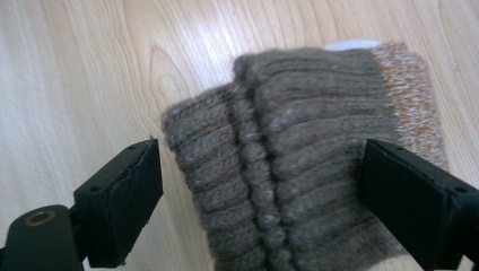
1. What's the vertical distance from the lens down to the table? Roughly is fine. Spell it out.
Fifteen centimetres
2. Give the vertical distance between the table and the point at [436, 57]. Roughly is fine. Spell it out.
Zero centimetres
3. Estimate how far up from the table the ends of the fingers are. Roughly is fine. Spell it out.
Four centimetres
